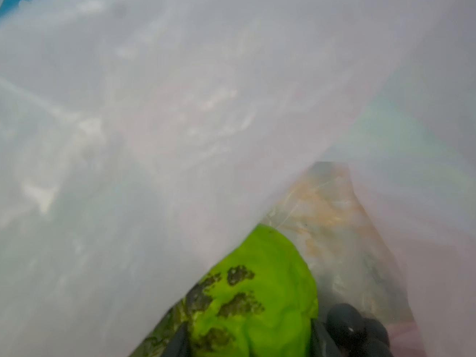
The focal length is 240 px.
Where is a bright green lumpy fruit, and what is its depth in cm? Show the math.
Location: (251, 304)
Opposite edges: (189, 321), (310, 321)
Apparent size = 310 − 189 = 121 px
Real size ≈ 3.9 cm
Depth = focal length × real size / apparent size = 240 × 3.9 / 121 = 7.7 cm
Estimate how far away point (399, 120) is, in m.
0.165
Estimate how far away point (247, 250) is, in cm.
8.5
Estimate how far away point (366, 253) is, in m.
0.149
